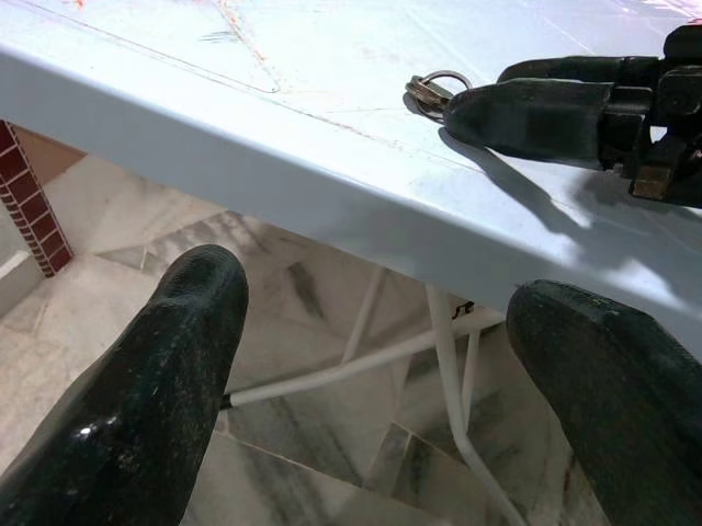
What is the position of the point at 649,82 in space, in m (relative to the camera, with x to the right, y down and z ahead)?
(0.097, -0.060, 0.144)

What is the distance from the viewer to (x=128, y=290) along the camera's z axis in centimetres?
86.9

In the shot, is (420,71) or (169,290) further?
(420,71)

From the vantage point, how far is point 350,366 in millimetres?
745

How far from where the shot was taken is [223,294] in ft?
0.273

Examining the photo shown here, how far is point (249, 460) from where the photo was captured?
2.553 feet

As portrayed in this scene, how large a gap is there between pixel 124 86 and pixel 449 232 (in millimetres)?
140

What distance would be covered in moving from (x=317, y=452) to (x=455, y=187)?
2.410 feet

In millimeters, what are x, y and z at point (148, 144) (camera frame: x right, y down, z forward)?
(-85, -50, 183)

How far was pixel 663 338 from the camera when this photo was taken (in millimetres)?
67

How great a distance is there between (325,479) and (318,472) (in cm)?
1.6

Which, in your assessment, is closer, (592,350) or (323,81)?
(592,350)

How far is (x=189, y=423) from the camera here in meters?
0.069

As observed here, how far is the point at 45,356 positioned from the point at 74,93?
2.563ft

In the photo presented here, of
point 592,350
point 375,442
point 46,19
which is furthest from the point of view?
point 375,442

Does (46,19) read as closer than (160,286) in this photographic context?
No

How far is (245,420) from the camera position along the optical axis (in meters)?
0.805

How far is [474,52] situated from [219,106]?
0.529 feet

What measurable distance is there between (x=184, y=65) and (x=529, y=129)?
0.475 feet

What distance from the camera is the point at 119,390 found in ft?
0.185

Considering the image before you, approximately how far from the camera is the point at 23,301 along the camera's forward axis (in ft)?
2.720

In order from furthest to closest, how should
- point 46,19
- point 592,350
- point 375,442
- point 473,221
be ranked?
1. point 375,442
2. point 46,19
3. point 473,221
4. point 592,350

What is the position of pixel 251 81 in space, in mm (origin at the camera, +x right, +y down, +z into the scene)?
(-45, -80, 193)
